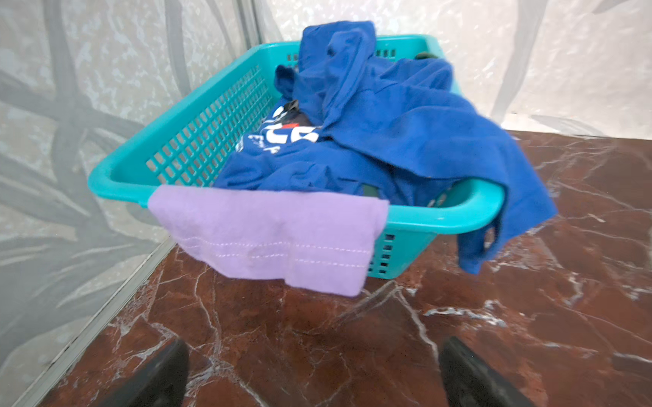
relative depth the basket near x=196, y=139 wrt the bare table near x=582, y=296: 5.7 centimeters
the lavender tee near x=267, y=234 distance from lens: 12.8 centimeters
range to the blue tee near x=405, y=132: 17.8 centimeters
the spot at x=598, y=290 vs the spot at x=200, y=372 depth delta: 2.7 centimeters
